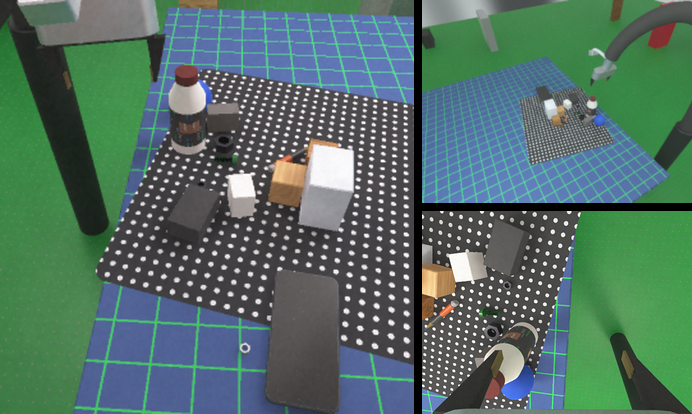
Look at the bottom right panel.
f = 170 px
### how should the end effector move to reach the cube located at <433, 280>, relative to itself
Left: 19 centimeters, up: 2 centimeters, forward: 13 centimeters

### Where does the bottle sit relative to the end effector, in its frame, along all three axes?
Left: 6 centimeters, down: 5 centimeters, forward: 5 centimeters

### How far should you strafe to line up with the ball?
Left: 7 centimeters

